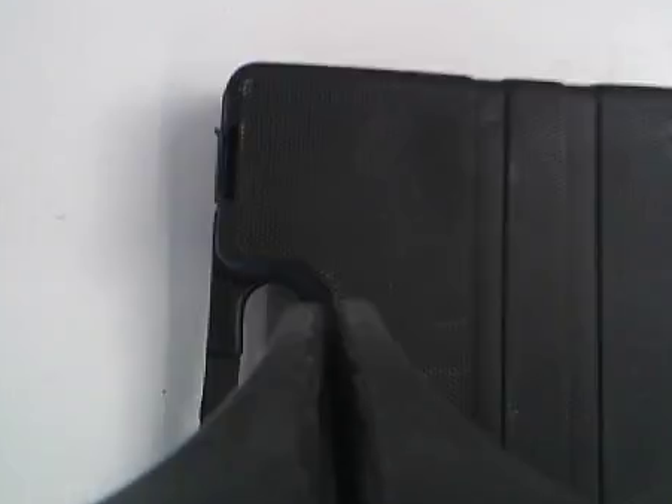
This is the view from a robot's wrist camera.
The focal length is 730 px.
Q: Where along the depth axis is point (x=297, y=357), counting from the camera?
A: 3.8 in.
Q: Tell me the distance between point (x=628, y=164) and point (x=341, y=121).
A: 4.7 in.
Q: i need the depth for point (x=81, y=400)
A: 13.0 in.
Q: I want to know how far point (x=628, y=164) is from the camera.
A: 11.8 in.
